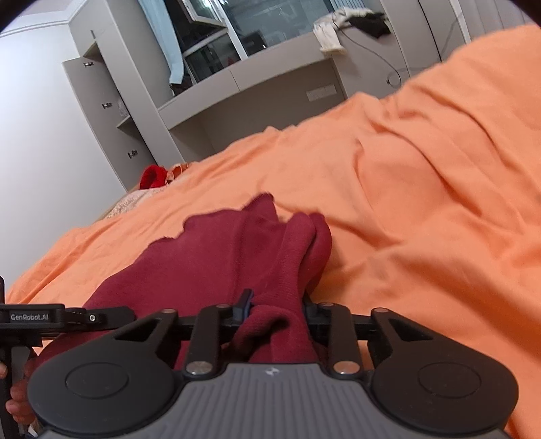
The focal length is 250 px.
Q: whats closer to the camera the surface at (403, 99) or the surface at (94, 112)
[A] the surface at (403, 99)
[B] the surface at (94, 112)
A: A
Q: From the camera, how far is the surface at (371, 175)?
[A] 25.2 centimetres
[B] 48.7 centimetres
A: A
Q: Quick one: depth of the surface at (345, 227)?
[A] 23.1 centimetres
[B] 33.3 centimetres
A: A
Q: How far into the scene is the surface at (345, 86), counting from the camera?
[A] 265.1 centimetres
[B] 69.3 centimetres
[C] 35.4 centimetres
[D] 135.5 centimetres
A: D
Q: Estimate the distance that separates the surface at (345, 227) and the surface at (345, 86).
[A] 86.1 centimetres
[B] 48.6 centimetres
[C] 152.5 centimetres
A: C
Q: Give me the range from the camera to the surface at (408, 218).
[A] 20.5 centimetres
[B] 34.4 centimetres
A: A
